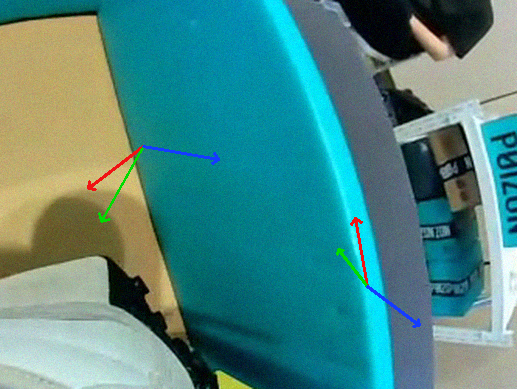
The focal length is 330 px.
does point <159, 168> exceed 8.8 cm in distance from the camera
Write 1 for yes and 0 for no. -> 1
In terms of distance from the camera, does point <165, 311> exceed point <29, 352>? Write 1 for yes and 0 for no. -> 1
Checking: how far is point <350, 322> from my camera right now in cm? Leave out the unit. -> 8.3
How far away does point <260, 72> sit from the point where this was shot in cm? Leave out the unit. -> 9.1
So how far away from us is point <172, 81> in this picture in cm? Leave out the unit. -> 13.0
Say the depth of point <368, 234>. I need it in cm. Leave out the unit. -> 8.2
